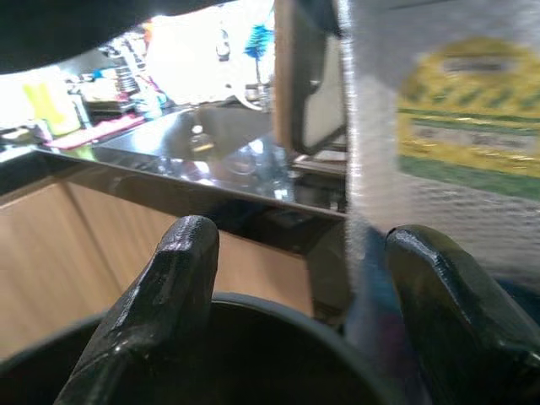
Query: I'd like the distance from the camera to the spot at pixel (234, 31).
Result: It's 41.0 inches away.
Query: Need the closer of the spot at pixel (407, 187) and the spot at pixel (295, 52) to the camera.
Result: The spot at pixel (407, 187).
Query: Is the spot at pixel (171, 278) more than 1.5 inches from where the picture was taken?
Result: Yes.
